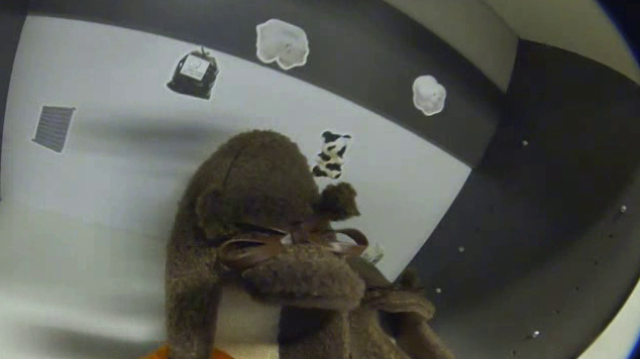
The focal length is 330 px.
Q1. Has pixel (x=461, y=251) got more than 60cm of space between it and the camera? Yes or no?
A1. No.

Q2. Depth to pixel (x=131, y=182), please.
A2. 24.1cm.

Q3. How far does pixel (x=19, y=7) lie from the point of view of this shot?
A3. 12.6cm.

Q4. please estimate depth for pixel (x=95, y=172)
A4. 22.4cm.

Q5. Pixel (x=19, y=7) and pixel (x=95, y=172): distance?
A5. 17.8cm.

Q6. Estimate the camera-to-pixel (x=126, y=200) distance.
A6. 24.7cm.

